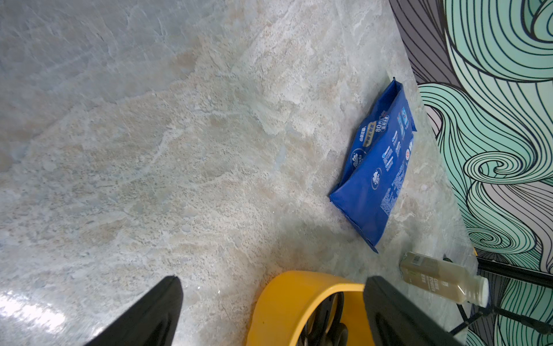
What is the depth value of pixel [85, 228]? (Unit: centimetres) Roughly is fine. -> 12 cm
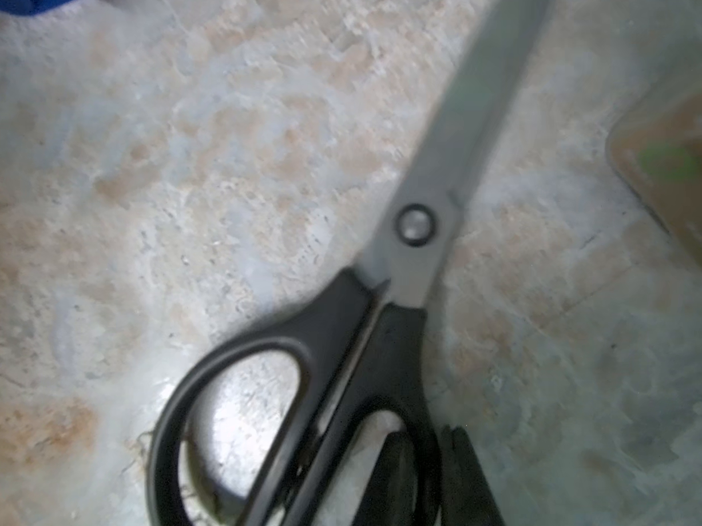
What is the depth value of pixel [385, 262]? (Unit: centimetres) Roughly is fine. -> 10 cm
